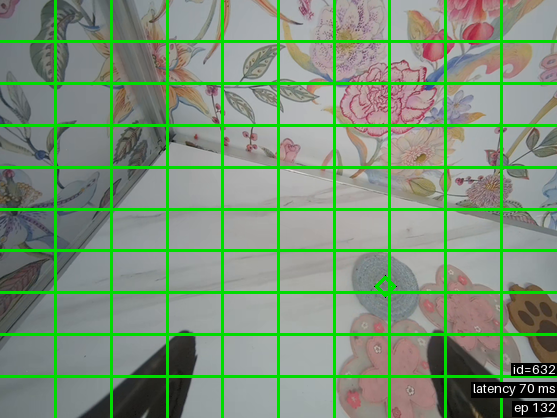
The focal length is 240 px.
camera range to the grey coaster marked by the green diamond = 15.1 in
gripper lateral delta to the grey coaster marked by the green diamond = right: 4.8 in
